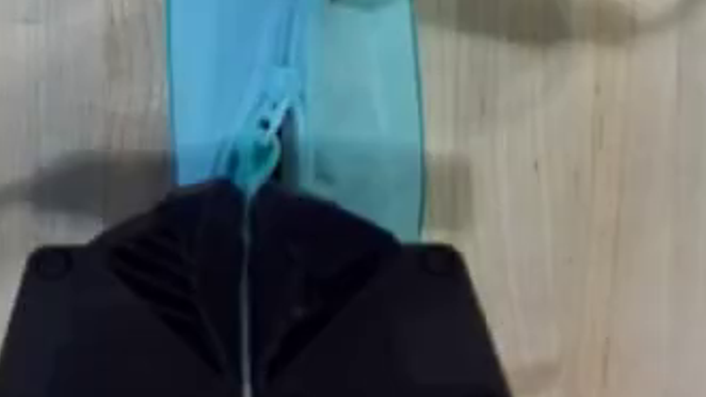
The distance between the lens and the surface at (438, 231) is thirty-two centimetres.
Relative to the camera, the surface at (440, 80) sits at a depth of thirty-one centimetres.
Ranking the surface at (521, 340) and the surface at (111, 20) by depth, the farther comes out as the surface at (521, 340).
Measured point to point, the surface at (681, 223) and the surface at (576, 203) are four centimetres apart.
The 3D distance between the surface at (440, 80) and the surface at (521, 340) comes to eleven centimetres.
